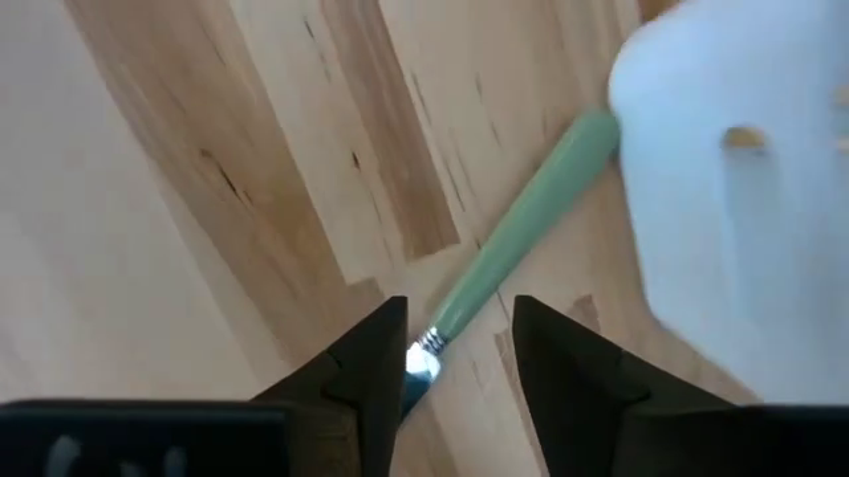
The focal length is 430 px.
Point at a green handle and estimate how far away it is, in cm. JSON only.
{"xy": [573, 166], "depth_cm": 15.5}
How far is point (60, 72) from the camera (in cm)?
12.8
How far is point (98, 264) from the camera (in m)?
0.141
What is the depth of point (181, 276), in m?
0.145
